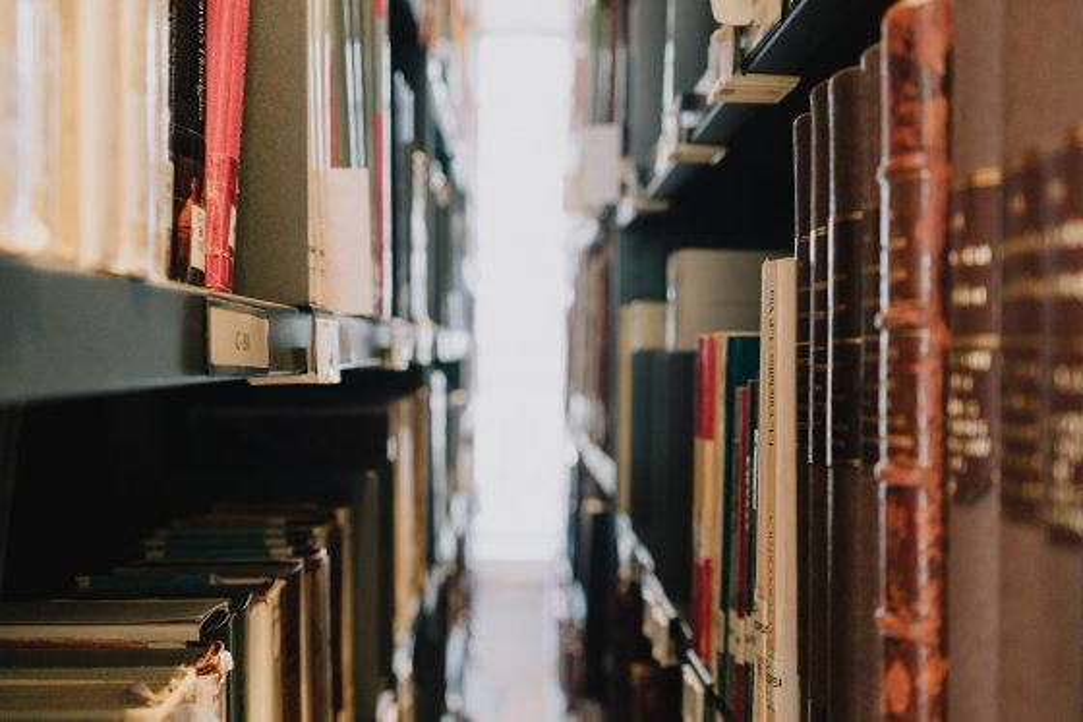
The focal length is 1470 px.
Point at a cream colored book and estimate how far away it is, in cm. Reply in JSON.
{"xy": [778, 502], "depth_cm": 76.7}
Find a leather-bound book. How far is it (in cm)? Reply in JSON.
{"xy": [805, 374], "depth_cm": 74.3}
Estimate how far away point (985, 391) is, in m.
0.587
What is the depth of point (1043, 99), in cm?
57.1
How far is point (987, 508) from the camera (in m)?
0.591
